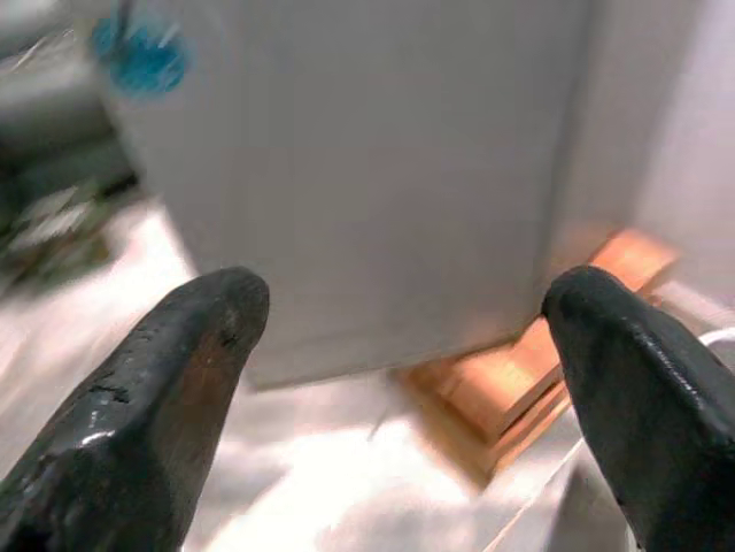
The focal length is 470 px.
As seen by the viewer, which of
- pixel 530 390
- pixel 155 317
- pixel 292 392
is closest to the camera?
pixel 155 317

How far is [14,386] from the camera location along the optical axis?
40.99 inches

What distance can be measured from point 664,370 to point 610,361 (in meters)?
0.012

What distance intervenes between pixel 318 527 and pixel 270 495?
0.103 m

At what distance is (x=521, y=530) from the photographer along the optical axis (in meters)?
0.707

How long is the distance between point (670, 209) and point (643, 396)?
3.101ft

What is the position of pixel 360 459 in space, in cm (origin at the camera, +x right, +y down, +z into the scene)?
(-1.7, 33.0, 81.7)

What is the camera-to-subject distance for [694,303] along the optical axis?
0.885 m

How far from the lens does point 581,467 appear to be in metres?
0.762

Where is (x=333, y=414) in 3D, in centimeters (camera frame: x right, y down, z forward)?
(-6.8, 27.1, 88.3)

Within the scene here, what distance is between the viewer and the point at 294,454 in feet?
2.743

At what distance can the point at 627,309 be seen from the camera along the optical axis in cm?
7.7

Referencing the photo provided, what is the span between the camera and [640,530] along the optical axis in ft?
0.232

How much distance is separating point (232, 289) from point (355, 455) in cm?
80.3

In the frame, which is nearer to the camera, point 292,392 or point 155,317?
point 155,317

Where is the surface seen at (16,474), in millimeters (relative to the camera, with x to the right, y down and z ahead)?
(-40, 23, 52)

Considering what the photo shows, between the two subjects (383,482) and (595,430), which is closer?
(595,430)

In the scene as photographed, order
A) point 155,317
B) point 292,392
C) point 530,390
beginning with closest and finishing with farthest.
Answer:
point 155,317 < point 530,390 < point 292,392

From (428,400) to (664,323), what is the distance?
2.582 ft

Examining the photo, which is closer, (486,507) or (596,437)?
(596,437)

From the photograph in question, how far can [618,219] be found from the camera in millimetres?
801

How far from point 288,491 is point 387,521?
0.579 feet

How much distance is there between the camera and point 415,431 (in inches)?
33.17
